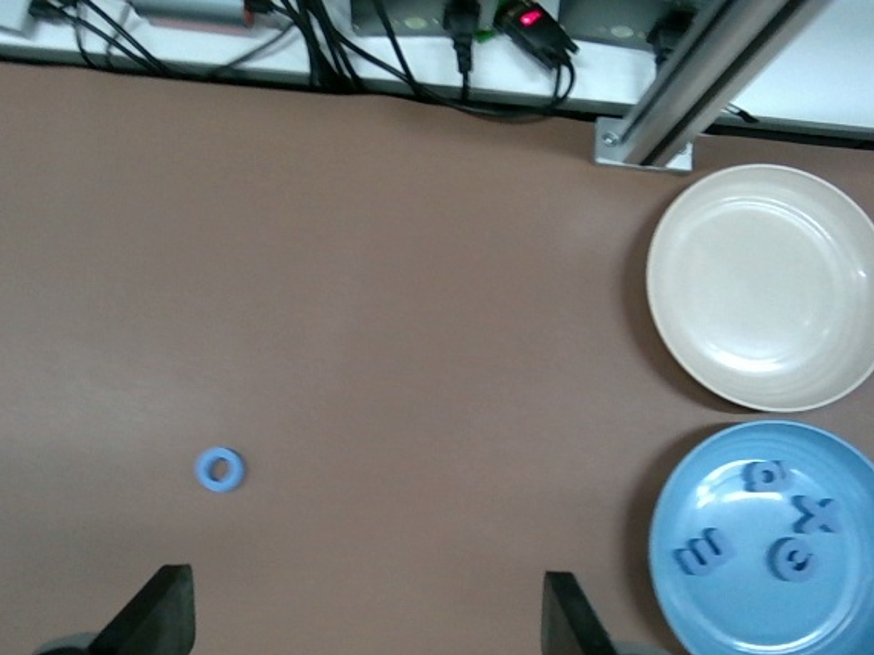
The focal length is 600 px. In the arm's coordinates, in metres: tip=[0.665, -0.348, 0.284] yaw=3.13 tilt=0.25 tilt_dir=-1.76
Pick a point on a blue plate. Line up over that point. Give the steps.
Blue plate: pixel (768, 629)
Spot straight below the gripper: (377, 517)
Offset right in the image ≈ 0.290 m
Offset up in the image ≈ -0.088 m
Image right, in the arm's axes = (cos(yaw), sin(yaw)) = (cos(3.13), sin(3.13)) = (-1.000, 0.012)
Image up, in the arm's axes = (-sin(yaw), cos(yaw)) = (-0.012, -1.000)
Move = offset right * image right + offset up * image up = 0.290 * (-1.000, 0.012) + (-0.088) * (-0.012, -1.000) = (-0.289, 0.091) m
Target = tip + move = (0.665, -0.348) + (-0.289, 0.091) = (0.376, -0.257) m
Distance to move = sqrt((-0.289)^2 + 0.091^2) = 0.303 m
Lined up to begin with (within 0.02 m)? 0.303 >= 0.02, so no
